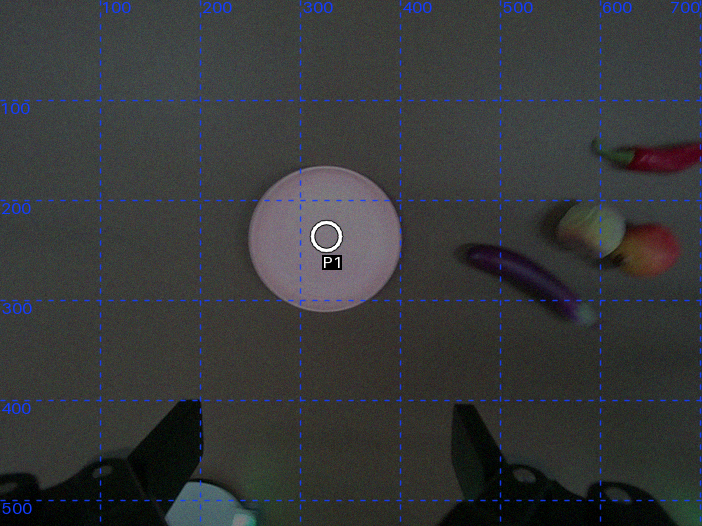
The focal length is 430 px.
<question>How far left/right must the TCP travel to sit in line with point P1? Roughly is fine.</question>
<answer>left by 3 centimeters</answer>
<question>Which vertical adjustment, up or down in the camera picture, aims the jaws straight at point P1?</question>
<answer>up</answer>
